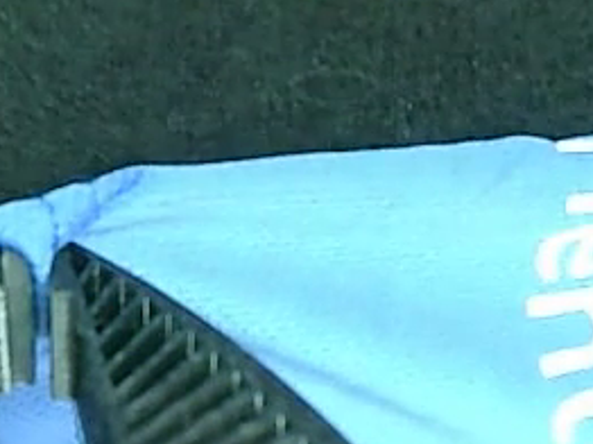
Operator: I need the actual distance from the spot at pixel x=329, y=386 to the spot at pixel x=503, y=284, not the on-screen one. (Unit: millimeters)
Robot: 32
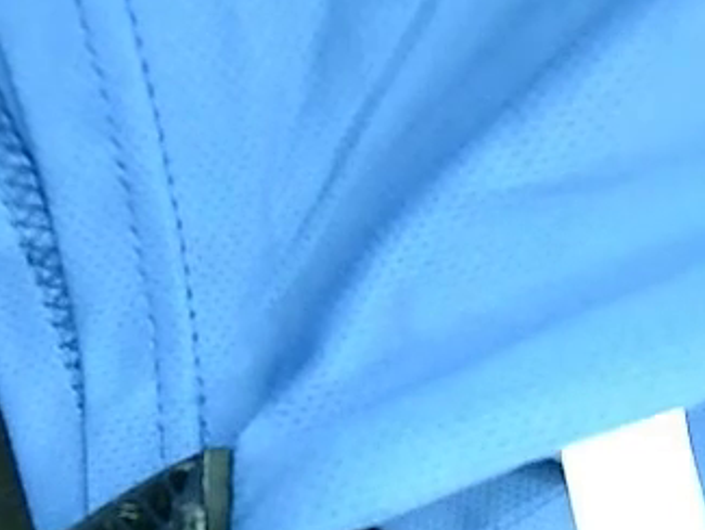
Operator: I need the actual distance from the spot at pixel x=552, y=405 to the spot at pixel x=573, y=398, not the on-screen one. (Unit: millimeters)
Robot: 3
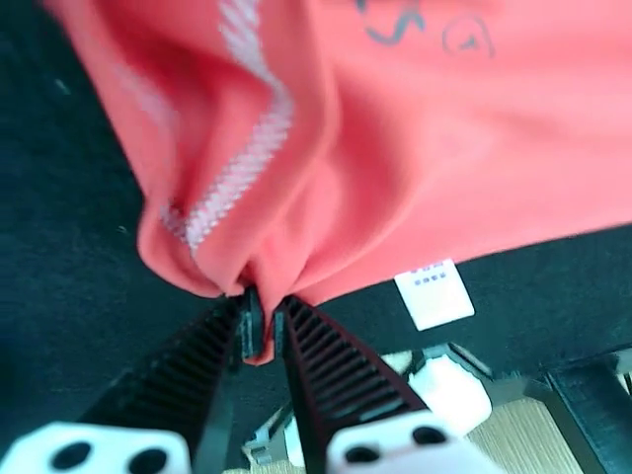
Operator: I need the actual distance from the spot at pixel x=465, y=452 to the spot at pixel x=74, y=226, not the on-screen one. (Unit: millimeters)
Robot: 119
